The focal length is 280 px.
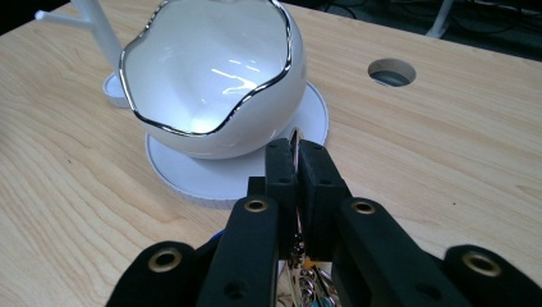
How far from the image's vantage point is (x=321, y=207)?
0.258 ft

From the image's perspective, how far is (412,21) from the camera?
149.1cm

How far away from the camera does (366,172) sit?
228 mm

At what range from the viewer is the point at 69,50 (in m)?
0.39

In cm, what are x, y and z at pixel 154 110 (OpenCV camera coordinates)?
(-9.0, -3.4, 21.6)

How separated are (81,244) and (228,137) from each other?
148mm

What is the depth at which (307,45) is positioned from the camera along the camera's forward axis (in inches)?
13.52

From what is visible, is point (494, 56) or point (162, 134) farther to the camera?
point (494, 56)

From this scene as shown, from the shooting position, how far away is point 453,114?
0.26m

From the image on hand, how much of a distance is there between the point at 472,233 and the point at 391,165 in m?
0.07

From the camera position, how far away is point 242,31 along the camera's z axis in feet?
0.77

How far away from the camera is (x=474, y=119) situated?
25.1 cm

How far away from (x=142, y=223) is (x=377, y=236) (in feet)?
0.67

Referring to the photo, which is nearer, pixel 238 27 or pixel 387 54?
pixel 238 27

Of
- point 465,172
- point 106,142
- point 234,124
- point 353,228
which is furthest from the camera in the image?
point 106,142

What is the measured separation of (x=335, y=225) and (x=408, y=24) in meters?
1.73

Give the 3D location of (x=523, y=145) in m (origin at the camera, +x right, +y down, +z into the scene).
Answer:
(0.213, -0.008, 0.231)

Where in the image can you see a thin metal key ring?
(295, 141)

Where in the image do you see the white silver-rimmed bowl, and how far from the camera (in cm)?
[209, 77], 25.1 cm
